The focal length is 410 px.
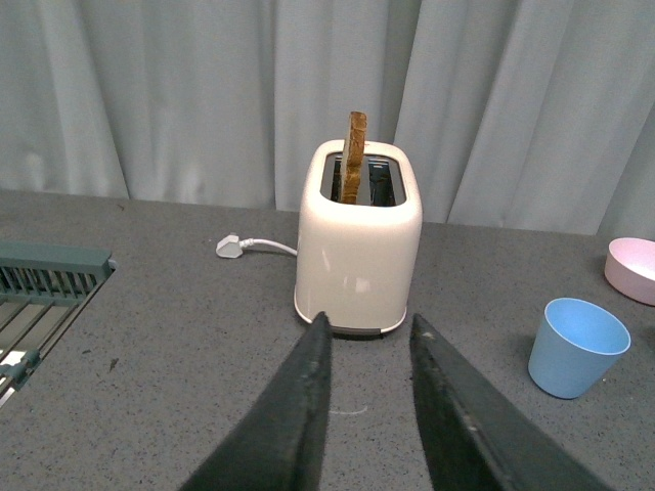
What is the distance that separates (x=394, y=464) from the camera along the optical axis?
14.00 inches

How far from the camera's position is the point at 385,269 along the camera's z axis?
1.384 feet

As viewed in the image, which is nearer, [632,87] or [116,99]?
[632,87]

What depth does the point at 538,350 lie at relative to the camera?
0.42m

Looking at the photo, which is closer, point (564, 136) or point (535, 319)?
point (535, 319)

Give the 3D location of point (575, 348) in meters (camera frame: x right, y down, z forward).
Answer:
(0.228, 0.089, 0.372)

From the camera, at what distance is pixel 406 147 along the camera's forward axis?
2.108ft

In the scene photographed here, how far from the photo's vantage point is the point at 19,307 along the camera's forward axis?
566mm

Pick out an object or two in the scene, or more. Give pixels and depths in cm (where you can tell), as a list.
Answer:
- cream toaster [358,246]: 40.5 cm
- white plug [232,246]: 59.3 cm
- toast slice [354,157]: 39.2 cm
- blue cup [577,346]

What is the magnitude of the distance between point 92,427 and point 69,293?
0.977 feet

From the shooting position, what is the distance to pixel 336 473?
1.138 ft

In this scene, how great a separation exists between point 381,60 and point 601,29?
0.30 m

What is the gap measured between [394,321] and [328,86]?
0.36 meters

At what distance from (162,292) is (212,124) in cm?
28.8

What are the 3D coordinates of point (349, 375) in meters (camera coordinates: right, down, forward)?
(0.024, 0.132, 0.433)

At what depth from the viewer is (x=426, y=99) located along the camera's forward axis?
0.60 m

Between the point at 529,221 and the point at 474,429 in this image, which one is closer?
the point at 474,429

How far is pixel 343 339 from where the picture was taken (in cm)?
47.7
